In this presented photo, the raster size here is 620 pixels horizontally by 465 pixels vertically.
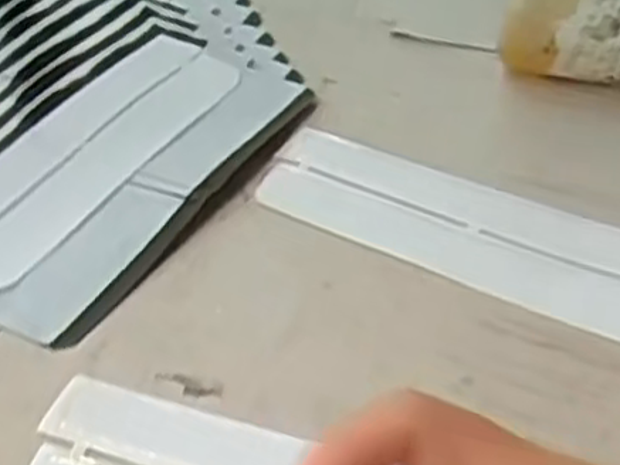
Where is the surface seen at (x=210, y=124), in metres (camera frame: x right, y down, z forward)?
(-0.054, -0.059, 0.507)

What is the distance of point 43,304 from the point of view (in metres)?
0.409

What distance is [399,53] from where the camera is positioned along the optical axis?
58.1cm

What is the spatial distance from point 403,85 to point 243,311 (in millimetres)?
217

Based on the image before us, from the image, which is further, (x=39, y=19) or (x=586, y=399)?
(x=39, y=19)

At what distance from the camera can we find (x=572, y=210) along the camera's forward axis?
453 mm

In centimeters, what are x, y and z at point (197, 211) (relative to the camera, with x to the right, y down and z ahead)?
(-5.5, -1.0, 45.4)

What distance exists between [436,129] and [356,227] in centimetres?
10.1

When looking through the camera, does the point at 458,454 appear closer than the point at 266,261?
Yes

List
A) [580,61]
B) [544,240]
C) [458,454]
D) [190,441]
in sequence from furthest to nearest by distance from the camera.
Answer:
[580,61], [544,240], [190,441], [458,454]

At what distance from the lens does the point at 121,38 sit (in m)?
0.565

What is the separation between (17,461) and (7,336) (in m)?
0.068

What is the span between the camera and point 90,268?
43.0cm

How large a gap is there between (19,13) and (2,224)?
213 millimetres

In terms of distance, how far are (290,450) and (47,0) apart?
1.279ft

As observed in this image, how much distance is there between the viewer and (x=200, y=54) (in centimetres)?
56.4

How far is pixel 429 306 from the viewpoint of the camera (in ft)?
1.320

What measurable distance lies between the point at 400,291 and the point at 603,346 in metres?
0.086

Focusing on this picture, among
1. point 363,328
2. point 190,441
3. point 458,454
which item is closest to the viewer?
point 458,454

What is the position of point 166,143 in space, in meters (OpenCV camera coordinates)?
(-0.076, -0.047, 0.489)

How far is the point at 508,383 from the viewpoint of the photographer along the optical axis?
0.369m

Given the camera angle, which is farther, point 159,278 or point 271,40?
point 271,40

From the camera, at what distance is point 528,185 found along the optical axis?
47.3 cm
